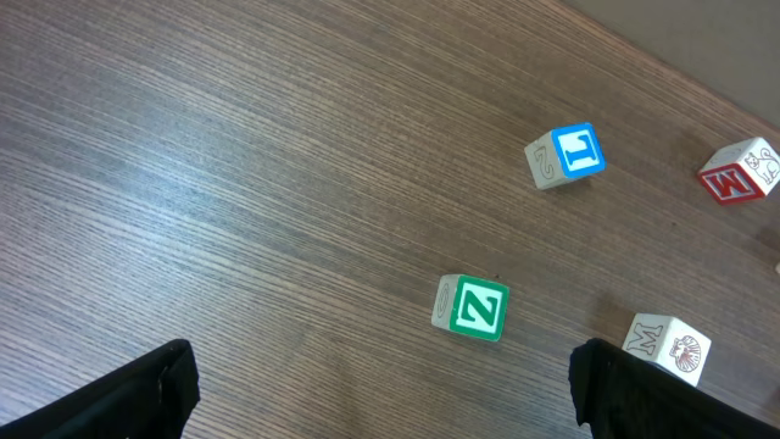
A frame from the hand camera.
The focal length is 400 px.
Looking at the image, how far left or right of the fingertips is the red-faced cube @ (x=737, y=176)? right: 23.6 centimeters
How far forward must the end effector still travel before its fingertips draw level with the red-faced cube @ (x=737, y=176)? around 18.3 centimeters
